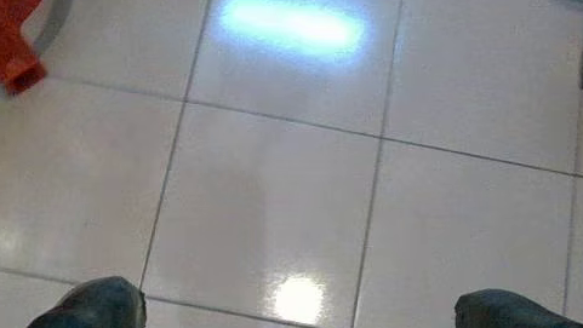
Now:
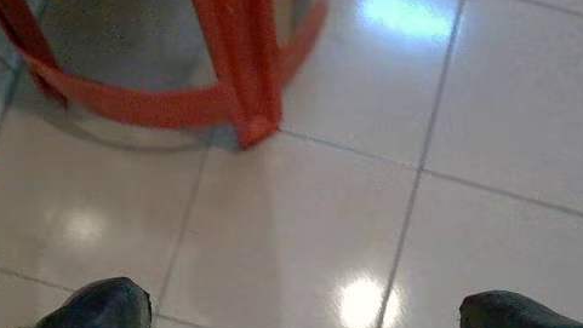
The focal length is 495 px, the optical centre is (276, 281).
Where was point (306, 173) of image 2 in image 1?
[78, 115]
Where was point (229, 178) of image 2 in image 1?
[1, 124]
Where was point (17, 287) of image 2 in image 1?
out of view
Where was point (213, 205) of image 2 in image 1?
out of view
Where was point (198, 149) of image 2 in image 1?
out of view
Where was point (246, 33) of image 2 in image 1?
out of view
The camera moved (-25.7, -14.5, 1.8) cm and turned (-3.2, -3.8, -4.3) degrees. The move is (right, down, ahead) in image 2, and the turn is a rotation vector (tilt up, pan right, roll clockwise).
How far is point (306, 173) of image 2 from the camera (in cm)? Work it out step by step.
Same point in image 1: (78, 115)
Lens distortion: small
Without the rotation = (78, 115) rotated by (3.2, 3.8, 4.3) degrees = (125, 75)
Parallax in x = 125 − 306 = -181 px
Pixels from centre = 125 − 276 = -151 px
Depth = (focal length × move right − pixels from centre × move ahead) / parallax = (495 × (-25.7) − (-151) × 1.8) / (-181) = (-12721.5 − (-271.8)) / (-181) = -12449.7 / (-181) = 68.8 cm
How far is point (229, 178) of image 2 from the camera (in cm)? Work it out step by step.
Same point in image 1: (1, 124)
Lens distortion: small
Without the rotation = (1, 124) rotated by (3.2, 3.8, 4.3) degrees = (51, 80)
Parallax in x = 51 − 229 = -178 px
Pixels from centre = 51 − 276 = -225 px
Depth = (focal length × move right − pixels from centre × move ahead) / parallax = (495 × (-25.7) − (-225) × 1.8) / (-178) = (-12721.5 − (-405)) / (-178) = -12316.5 / (-178) = 69.2 cm
